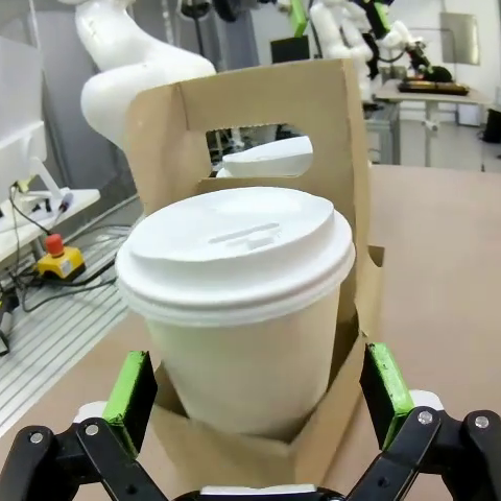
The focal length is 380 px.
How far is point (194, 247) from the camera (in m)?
0.115
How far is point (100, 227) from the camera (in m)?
1.048
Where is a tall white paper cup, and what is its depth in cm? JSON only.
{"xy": [232, 273], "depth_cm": 10.8}
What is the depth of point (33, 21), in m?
2.326
